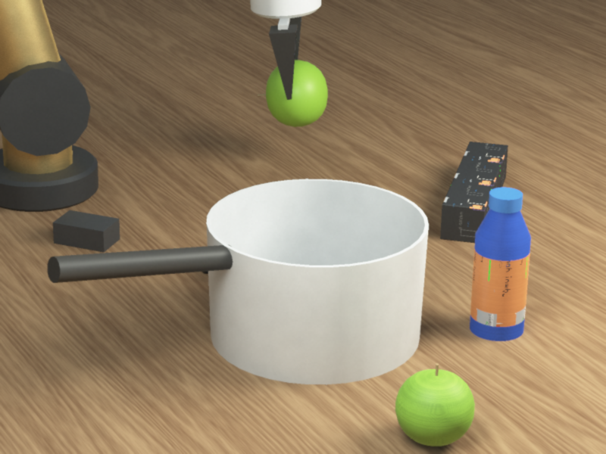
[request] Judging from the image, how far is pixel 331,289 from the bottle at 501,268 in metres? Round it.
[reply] 0.2
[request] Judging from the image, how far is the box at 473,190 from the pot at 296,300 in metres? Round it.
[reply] 0.4
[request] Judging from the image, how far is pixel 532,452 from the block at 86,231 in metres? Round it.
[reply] 0.6
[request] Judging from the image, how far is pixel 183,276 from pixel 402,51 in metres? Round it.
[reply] 0.8
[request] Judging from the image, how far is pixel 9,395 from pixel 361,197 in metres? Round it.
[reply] 0.4
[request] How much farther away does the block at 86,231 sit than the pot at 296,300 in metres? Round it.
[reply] 0.3
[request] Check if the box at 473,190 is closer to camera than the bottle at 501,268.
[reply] No
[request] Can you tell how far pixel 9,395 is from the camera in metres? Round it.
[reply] 1.4
